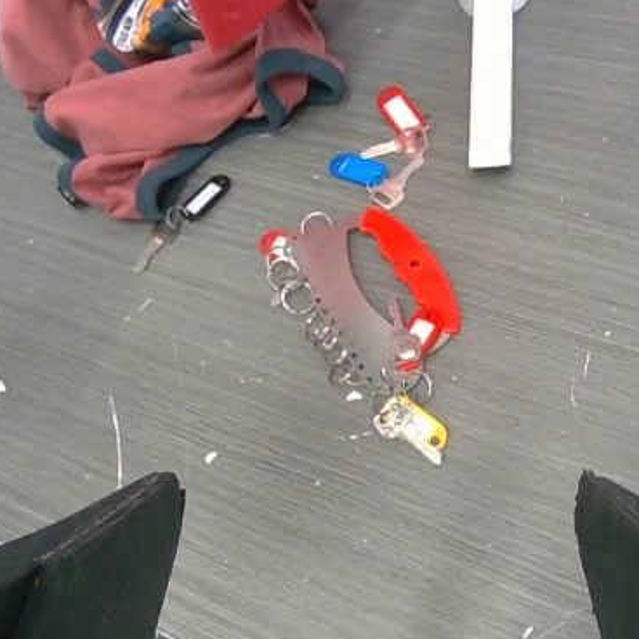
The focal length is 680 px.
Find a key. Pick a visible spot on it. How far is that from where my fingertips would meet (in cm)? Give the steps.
Where the fingertips would meet: pixel (374, 491), depth ~ 14.9 cm
Key: pixel (164, 231), depth ~ 53.1 cm
Ahead = object depth - fingertip depth = 53.1 - 14.9 = 38.2 cm
Right of the fingertips ~ -17.0 cm
Down from the fingertips ~ -15.6 cm
Distance = sqrt(ahead**2 + right**2 + down**2) = sqrt(38.2**2 + (-17.0)**2 + (-15.6)**2) = 44.6 cm
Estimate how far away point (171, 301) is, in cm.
51.0
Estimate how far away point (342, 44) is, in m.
0.559
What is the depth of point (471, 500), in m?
0.421
